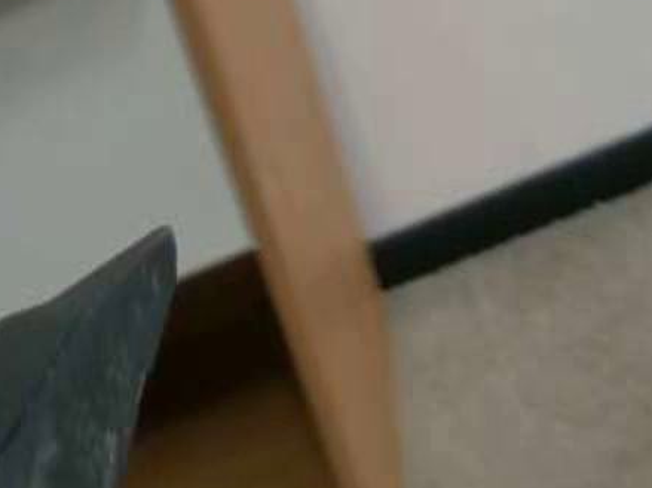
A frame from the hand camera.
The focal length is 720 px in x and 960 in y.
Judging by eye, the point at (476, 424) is 677 mm from the camera.
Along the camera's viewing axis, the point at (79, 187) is 411 mm out.
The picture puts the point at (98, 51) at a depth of 380 mm.
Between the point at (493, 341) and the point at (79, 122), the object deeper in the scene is the point at (493, 341).
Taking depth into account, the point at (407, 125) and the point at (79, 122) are 456 mm apart.
